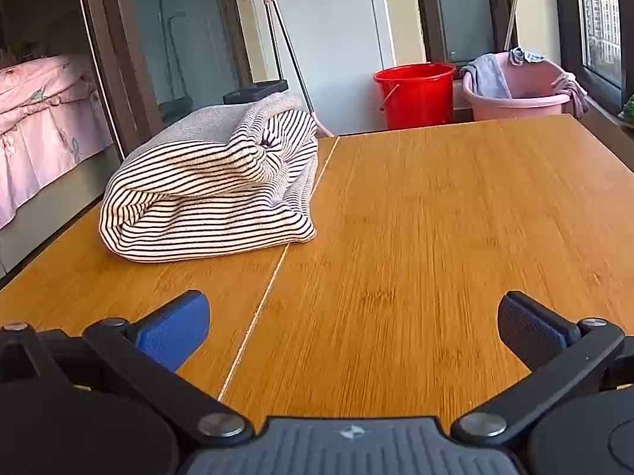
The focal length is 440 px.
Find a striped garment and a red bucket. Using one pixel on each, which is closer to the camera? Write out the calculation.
Striped garment: pixel (226, 180), depth: about 27.5 cm
Red bucket: pixel (418, 93), depth: about 168.5 cm
Comparison: 27.5 < 168.5
Closer: striped garment
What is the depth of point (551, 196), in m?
0.304
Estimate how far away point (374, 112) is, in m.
2.070
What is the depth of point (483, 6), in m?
1.830
